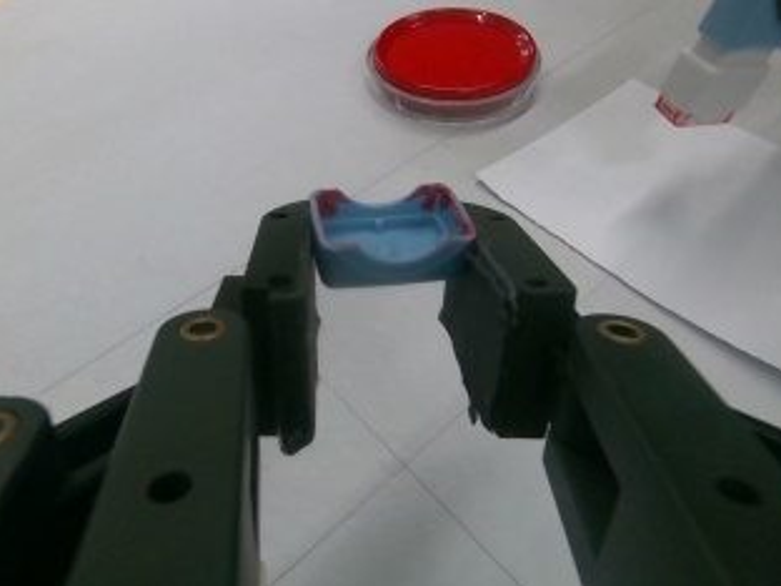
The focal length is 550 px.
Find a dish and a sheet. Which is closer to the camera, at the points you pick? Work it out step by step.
Dish: at (454, 51), depth ~ 25.6 cm
Sheet: at (719, 239), depth ~ 19.3 cm
Depths: 19.3 < 25.6
Answer: sheet
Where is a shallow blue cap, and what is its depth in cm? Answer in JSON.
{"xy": [391, 239], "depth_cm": 8.5}
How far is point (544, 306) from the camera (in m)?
0.074
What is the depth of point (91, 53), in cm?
29.8
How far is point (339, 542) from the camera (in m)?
0.140
